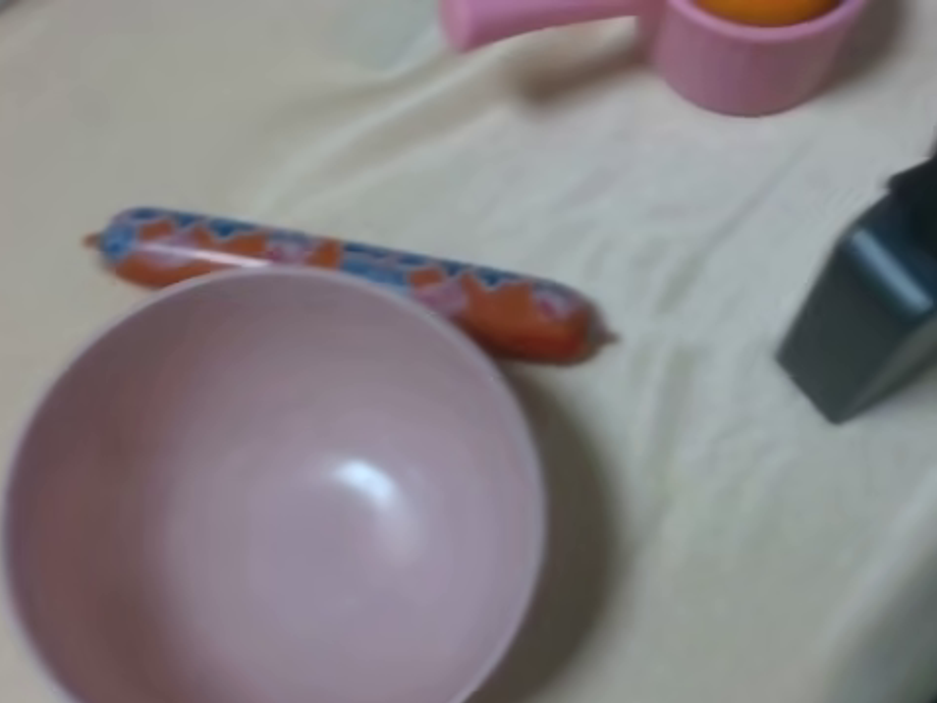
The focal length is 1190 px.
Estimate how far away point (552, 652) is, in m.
0.393
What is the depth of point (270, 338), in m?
0.373
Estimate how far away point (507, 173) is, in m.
0.442
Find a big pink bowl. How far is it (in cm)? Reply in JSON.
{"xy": [274, 499], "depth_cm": 39.3}
